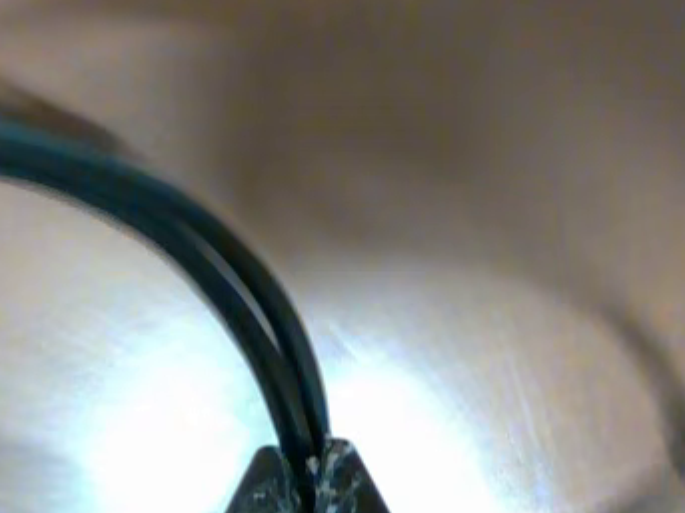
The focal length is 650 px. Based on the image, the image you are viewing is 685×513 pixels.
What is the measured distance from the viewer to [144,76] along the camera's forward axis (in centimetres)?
14.9

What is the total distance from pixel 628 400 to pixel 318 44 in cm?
11.5

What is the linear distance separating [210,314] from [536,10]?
10.4 cm

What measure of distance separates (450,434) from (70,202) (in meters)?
0.109

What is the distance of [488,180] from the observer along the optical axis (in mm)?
157

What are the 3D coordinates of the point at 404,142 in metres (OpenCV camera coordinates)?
(0.014, -0.027, 0.155)

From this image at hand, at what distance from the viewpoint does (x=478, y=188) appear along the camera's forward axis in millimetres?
157

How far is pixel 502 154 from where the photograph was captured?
6.16 inches

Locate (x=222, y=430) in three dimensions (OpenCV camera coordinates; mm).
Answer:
(-30, 44, 159)

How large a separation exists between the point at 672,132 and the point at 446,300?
65mm

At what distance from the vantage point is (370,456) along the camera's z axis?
6.39 inches

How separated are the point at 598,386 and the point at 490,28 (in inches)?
3.54

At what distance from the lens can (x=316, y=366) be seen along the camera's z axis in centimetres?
15.9

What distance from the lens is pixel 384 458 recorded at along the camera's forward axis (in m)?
0.163

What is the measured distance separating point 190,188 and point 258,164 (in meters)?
0.017

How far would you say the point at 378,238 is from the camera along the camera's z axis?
0.157 m

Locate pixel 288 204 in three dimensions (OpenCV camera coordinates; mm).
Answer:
(-13, -12, 154)

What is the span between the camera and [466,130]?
155 millimetres
